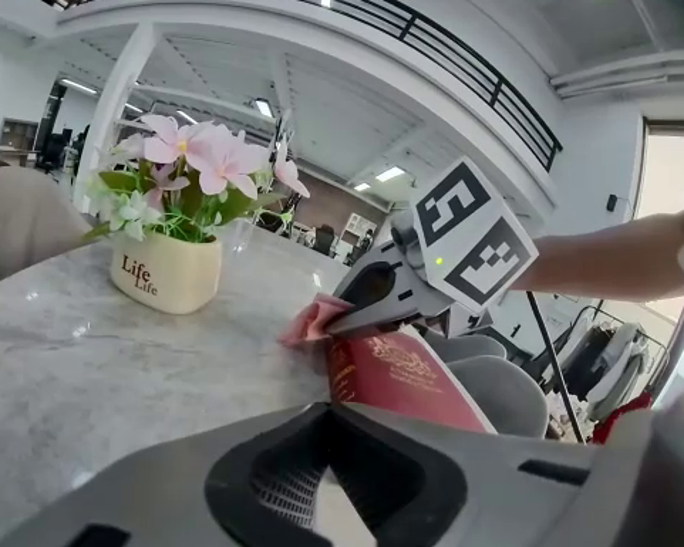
* **farther item, the book near <407, 374> vs the surface at <360, 212>:** the surface at <360, 212>
* **depth at the cloth near <309, 326>:** 212 mm
* **the surface at <351, 121> distance to camera:** 3237 mm
